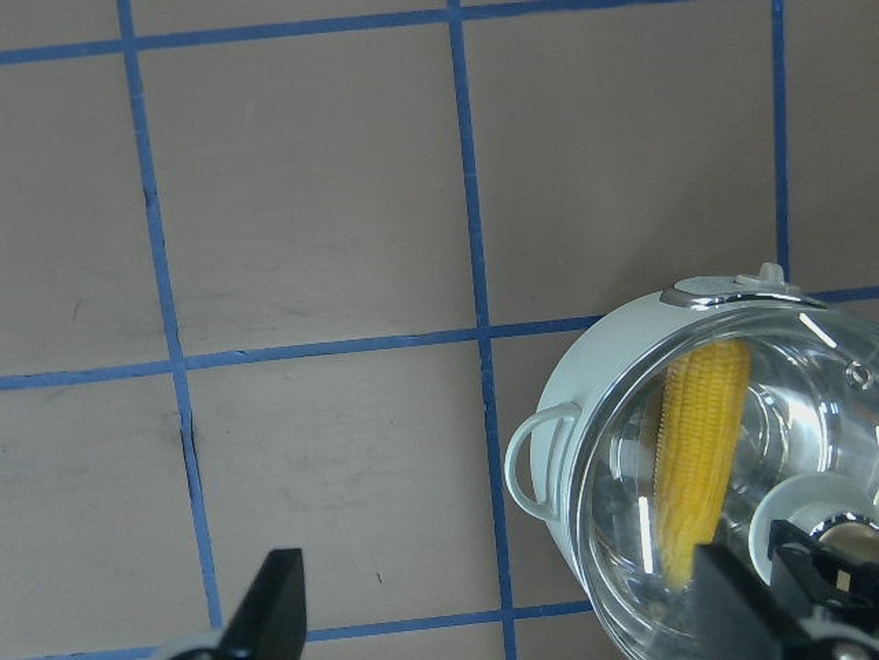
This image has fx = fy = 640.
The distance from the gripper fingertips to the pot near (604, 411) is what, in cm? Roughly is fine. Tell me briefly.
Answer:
The distance from the fingertips to the pot near (604, 411) is 23 centimeters.
